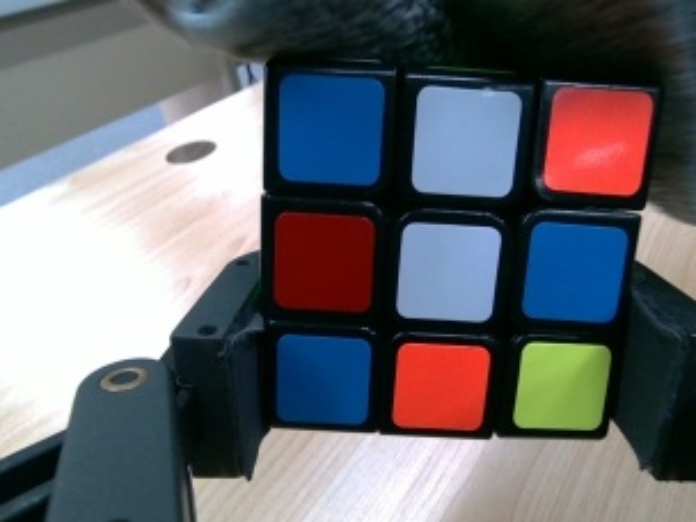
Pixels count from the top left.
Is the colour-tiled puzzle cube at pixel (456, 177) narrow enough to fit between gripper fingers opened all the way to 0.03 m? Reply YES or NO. NO
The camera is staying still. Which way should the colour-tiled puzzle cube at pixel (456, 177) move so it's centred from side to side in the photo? left
